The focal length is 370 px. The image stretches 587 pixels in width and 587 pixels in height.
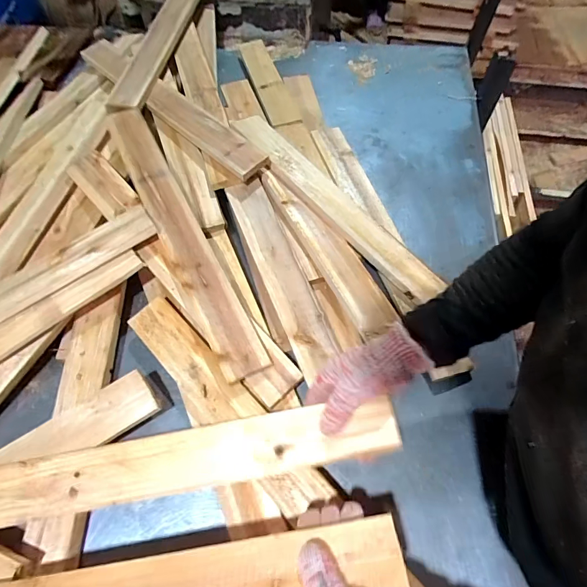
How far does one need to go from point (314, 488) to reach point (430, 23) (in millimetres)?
1914

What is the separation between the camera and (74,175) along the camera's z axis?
1.969ft

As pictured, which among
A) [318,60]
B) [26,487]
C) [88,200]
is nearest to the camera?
[26,487]

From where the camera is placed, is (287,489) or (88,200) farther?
(88,200)

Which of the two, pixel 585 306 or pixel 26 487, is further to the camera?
pixel 26 487

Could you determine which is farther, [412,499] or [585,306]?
[412,499]

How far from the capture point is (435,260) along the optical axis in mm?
602

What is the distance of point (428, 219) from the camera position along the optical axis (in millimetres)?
647

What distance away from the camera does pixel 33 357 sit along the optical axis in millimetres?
496

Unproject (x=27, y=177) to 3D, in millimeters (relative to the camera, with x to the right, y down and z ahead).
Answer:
(-449, -196, 632)

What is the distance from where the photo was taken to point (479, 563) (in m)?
0.407

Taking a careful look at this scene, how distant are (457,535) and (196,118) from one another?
70.9cm

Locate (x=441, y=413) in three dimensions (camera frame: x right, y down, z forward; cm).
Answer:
(19.3, 15.6, 48.8)

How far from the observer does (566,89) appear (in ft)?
6.033

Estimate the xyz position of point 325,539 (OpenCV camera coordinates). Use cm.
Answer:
(2.9, 22.4, 34.1)

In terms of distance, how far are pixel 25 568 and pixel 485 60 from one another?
1957 millimetres

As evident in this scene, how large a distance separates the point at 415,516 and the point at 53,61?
3.804ft

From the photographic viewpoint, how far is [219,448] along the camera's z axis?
38.9 centimetres

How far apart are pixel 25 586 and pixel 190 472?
0.168 metres

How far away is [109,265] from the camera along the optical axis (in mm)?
515

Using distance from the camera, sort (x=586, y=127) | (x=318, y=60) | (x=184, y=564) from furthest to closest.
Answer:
1. (x=586, y=127)
2. (x=318, y=60)
3. (x=184, y=564)

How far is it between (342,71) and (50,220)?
2.300 ft

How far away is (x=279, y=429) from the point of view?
0.393 metres
